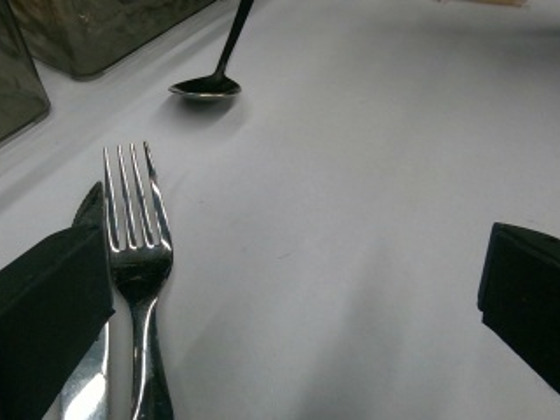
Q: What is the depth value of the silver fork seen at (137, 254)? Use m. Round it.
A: 0.14
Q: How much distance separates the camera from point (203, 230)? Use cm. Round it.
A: 15
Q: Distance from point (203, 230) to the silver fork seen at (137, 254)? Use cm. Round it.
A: 3
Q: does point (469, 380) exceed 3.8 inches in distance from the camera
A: yes
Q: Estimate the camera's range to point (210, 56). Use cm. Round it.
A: 23
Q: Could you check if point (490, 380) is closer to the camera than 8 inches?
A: yes
